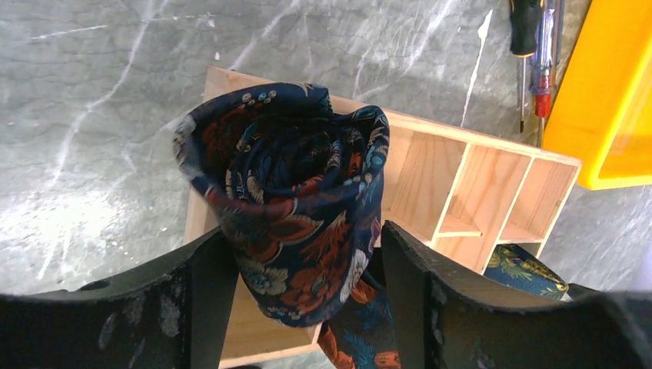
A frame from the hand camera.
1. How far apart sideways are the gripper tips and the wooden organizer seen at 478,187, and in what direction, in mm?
138 millimetres to the right, more or less.
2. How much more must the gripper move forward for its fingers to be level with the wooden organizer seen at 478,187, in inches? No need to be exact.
The wooden organizer seen at 478,187: 4 inches.
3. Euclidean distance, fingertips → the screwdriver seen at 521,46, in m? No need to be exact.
It measures 0.23 metres.
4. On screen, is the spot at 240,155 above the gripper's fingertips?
Yes.
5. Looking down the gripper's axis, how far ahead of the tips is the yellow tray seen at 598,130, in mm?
Roughly 140 millimetres ahead of the tips.
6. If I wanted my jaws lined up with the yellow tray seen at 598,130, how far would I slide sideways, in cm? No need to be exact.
It's 24 centimetres to the right.
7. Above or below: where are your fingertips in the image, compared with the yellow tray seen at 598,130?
The fingertips appear below the yellow tray seen at 598,130 in the image.
